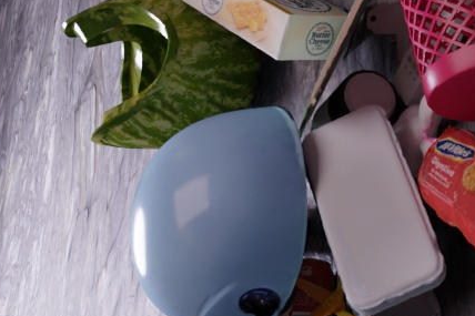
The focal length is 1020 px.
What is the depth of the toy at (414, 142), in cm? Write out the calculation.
Opposite edges: (425, 98), (414, 177)
Actual size ≈ 7.9 cm
Size in the image = sqrt((425 - 414)^2 + (177 - 98)^2) = 80 px
Distance from the camera = focal length * actual size / size in the image = 1020 * 7.9 / 80 = 100.7 cm
